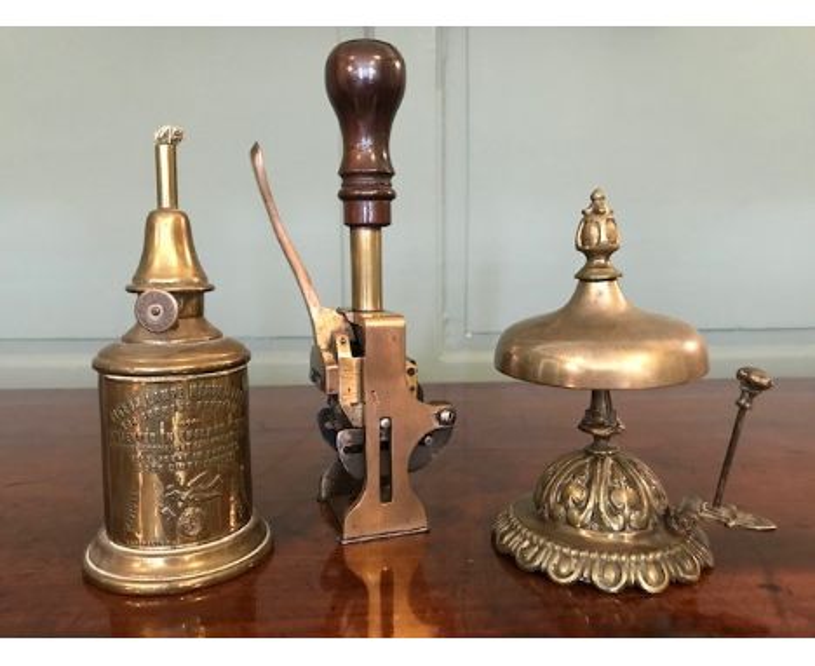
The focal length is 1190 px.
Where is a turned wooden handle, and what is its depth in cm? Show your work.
Pixel: (366, 124)
Edge pixels: (364, 40), (368, 225)
Size in pixels = sqrt((368 - 364)^2 + (225 - 40)^2) = 185 px
Real size: about 7.5 cm
Distance = focal length * real size / size in pixels = 1190 * 7.5 / 185 = 48.2 cm
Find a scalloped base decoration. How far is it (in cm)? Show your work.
Pixel: (599, 553)
Edge pixels: (493, 537), (709, 567)
Size in pixels = sqrt((709 - 493)^2 + (567 - 537)^2) = 218 px
Real size: about 8.3 cm
Distance = focal length * real size / size in pixels = 1190 * 8.3 / 218 = 45.3 cm
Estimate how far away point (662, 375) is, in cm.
43.1
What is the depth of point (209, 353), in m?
0.450
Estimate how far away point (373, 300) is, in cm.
49.8
